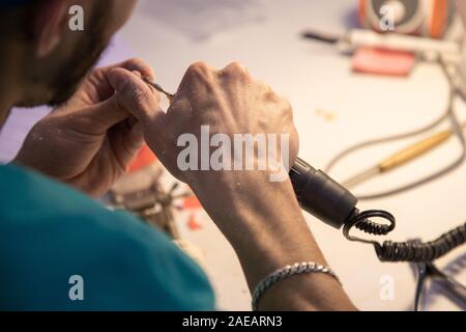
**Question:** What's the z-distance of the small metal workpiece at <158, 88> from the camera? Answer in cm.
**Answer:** 99.5

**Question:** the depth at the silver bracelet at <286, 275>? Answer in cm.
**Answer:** 86.1

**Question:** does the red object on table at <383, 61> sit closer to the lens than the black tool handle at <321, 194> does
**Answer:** no

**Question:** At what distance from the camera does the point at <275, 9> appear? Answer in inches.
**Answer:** 58.8

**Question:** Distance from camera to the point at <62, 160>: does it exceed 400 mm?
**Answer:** yes

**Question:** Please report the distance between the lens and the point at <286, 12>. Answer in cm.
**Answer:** 148.6

